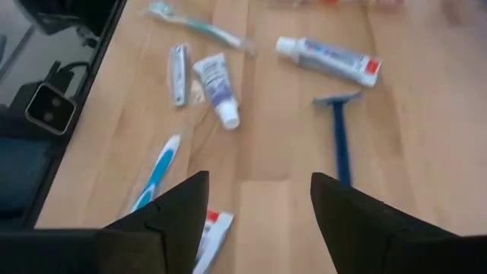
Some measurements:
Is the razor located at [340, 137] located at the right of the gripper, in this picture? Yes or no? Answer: Yes
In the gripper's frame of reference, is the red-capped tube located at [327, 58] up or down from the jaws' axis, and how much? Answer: Up: 45 mm
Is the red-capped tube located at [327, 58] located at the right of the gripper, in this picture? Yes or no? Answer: Yes
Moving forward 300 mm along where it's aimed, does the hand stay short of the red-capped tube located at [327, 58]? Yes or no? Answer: No
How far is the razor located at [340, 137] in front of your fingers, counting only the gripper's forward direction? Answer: 102 mm
